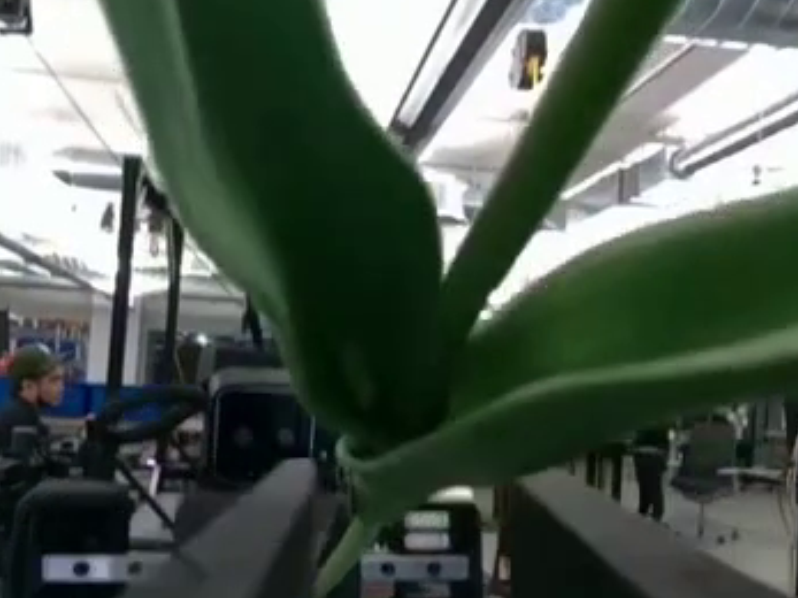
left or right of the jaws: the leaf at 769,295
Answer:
For the leaf at 769,295, it's right.
